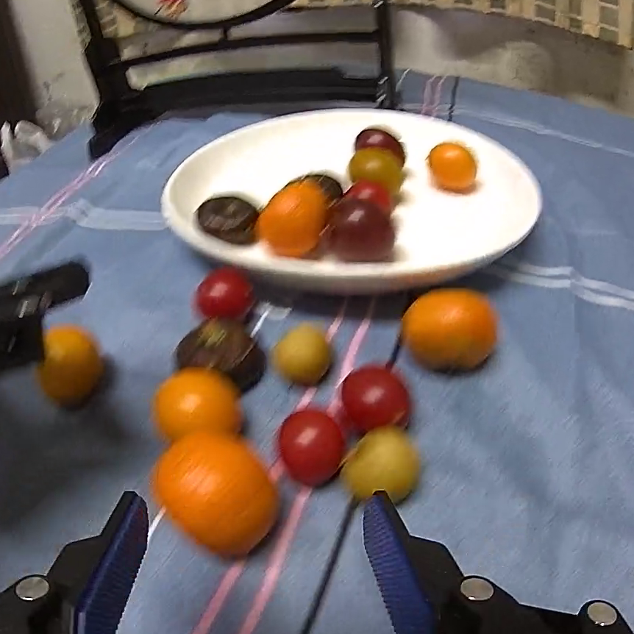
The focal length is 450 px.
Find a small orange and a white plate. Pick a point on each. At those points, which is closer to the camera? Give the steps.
Small orange: at (195, 400), depth ≈ 17.5 cm
White plate: at (448, 234), depth ≈ 25.5 cm
Comparison: 17.5 < 25.5
Closer: small orange
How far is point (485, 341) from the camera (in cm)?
17.6
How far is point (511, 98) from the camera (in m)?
0.432
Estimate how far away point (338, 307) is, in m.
0.237
